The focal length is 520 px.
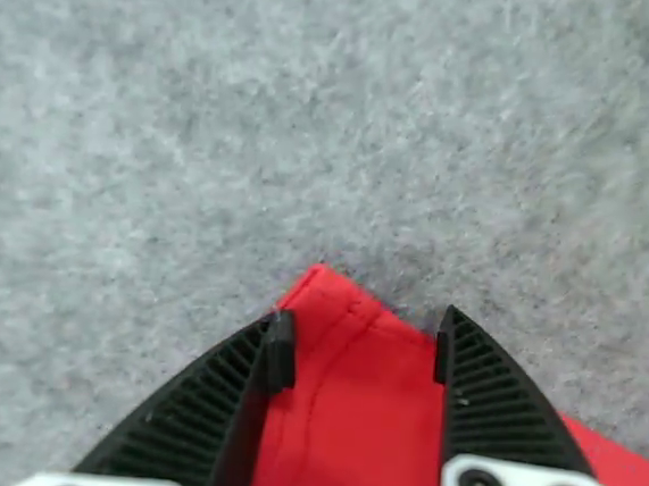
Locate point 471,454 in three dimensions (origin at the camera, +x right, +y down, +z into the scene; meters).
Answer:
(0.023, 0.033, 0.081)

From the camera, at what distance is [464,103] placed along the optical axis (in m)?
0.11

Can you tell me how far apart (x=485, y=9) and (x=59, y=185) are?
0.09 meters

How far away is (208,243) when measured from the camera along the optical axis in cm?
11.3

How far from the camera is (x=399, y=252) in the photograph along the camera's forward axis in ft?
0.40

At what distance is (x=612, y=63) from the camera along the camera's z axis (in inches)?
4.48

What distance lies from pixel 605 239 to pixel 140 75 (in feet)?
0.37

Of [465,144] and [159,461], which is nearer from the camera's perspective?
[159,461]

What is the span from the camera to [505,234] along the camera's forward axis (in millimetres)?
124

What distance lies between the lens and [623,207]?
0.13 m

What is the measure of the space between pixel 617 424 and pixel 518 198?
80 mm

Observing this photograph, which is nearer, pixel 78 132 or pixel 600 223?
pixel 78 132

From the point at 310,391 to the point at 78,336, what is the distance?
0.06 m

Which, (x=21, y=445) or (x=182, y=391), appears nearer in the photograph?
(x=182, y=391)

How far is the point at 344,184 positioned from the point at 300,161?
0.01 metres

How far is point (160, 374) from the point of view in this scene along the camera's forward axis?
122mm

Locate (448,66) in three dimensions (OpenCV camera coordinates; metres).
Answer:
(0.026, -0.037, 0.108)

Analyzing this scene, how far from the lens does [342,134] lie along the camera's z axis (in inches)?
4.31

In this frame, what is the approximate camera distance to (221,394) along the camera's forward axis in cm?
9.8

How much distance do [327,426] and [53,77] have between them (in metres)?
0.10

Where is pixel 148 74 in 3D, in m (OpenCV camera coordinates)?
(-0.034, -0.033, 0.100)
